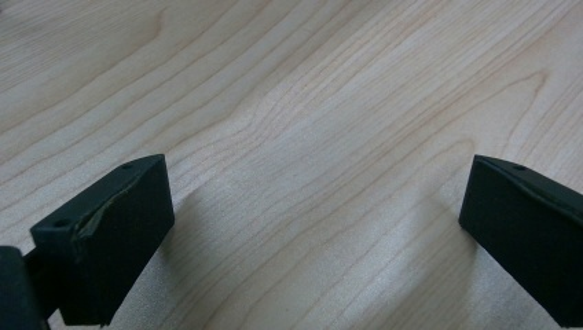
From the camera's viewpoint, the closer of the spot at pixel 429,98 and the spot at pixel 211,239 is the spot at pixel 211,239.
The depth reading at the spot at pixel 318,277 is 9.3 cm.
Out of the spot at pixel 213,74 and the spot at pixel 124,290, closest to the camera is the spot at pixel 124,290.
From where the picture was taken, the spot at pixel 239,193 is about 10.4 cm away.
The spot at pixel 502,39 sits 13.3 cm from the camera.
